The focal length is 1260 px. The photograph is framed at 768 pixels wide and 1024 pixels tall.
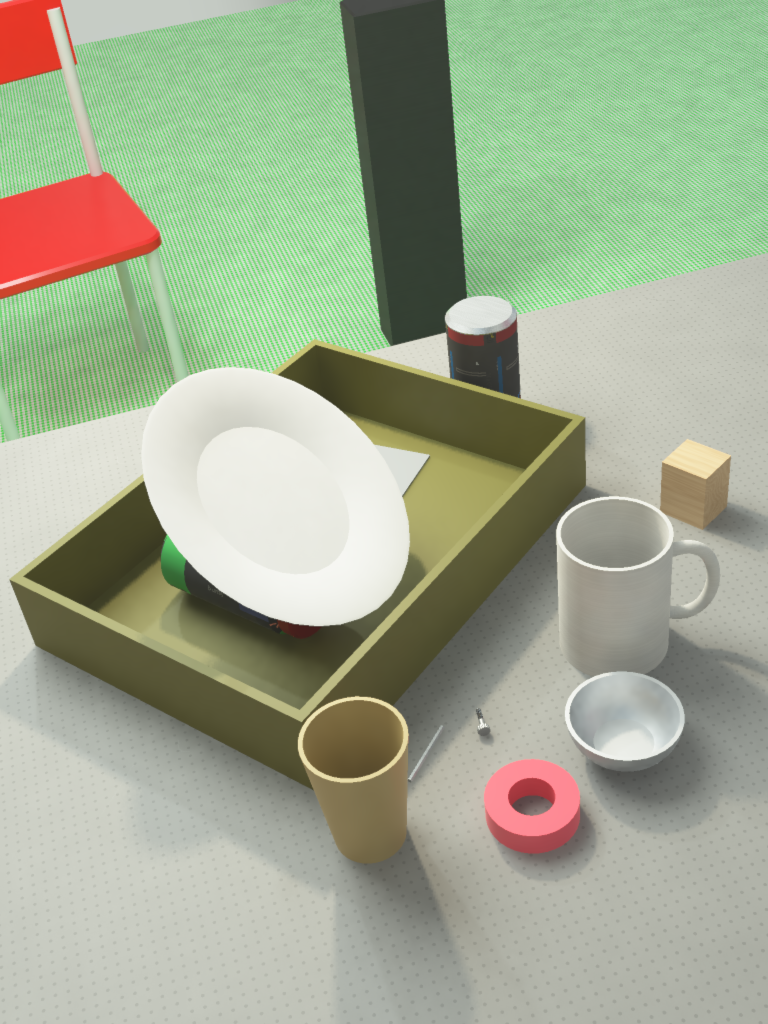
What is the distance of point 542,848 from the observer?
83.5cm

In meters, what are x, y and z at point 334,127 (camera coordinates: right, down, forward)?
(-0.160, -1.244, 4.066)

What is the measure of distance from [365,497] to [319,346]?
9.61 inches

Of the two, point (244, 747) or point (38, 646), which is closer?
point (244, 747)

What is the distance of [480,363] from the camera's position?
1.151m

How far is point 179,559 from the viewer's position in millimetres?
1028

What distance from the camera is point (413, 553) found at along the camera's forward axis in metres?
1.084

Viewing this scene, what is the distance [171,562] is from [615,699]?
37.5cm

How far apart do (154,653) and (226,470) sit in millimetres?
156

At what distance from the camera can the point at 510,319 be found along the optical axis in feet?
3.745

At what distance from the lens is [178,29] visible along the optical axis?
503.4cm

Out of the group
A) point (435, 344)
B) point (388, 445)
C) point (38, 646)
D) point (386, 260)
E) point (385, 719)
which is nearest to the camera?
point (385, 719)

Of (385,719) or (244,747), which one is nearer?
(385,719)

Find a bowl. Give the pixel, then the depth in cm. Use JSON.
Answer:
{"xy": [624, 720], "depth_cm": 91.3}

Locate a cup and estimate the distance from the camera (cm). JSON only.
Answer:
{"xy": [358, 752], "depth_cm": 85.4}

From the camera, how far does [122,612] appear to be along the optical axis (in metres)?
1.065

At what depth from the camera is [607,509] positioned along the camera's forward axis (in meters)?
0.949

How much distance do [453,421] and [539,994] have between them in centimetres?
56.4

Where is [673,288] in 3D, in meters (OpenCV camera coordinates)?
(0.320, -0.247, 1.388)
